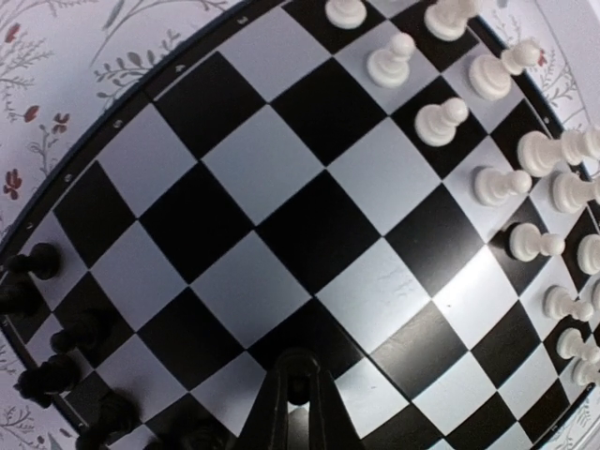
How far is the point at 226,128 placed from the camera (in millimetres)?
110

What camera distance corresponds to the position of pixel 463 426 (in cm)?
11.3

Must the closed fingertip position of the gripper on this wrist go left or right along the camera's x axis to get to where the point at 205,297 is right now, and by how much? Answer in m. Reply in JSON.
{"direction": "left", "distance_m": 0.033}

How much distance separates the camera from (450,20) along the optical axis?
101 millimetres

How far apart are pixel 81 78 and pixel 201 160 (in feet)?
0.30

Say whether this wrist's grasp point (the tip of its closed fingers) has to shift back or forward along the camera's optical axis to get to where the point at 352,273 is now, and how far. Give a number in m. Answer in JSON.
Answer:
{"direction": "forward", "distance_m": 0.017}

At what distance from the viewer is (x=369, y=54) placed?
0.364 ft

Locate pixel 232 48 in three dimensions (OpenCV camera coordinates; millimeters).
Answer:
(-25, -67, 110)

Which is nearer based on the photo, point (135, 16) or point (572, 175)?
point (572, 175)

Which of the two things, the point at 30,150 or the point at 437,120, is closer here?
the point at 437,120

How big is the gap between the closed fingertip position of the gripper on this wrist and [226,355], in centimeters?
3.2

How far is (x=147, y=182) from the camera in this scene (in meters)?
0.11

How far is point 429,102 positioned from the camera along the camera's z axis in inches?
4.38

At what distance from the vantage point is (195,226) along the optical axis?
0.11 m

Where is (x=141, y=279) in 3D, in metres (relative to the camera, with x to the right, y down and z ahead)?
(-0.059, 0.022, 0.110)

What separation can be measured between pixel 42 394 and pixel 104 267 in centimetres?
6.1

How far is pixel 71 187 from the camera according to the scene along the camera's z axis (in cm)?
10.9

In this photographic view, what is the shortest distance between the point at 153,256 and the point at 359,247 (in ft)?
0.25

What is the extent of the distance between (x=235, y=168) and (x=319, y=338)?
6.8 centimetres

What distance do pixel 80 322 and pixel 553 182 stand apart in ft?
0.69

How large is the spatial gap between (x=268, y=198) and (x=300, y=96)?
0.129ft

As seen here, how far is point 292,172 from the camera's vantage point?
0.363ft

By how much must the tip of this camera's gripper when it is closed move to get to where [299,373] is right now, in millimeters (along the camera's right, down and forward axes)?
(0, -1, 4)

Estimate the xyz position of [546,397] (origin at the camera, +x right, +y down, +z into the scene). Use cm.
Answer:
(13.0, 9.2, 11.4)
